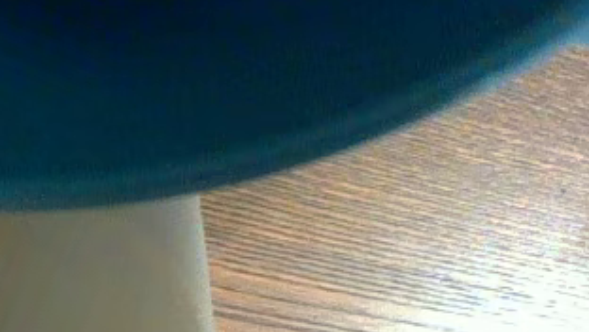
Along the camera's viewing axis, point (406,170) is 8.3 inches out.
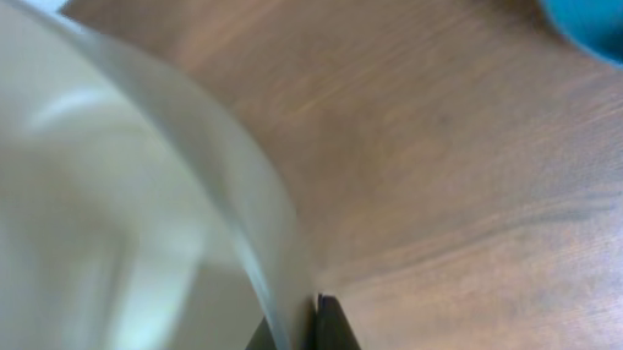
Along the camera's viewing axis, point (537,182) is 12.5 inches out.
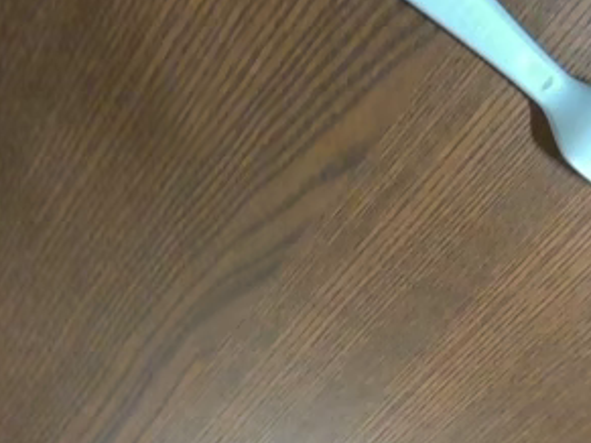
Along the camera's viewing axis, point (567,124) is 7.6 inches out.
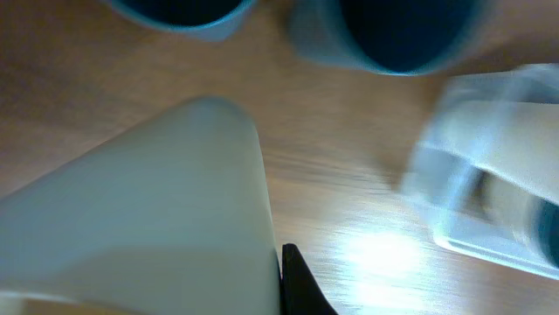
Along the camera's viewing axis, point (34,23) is 10.3 inches out.
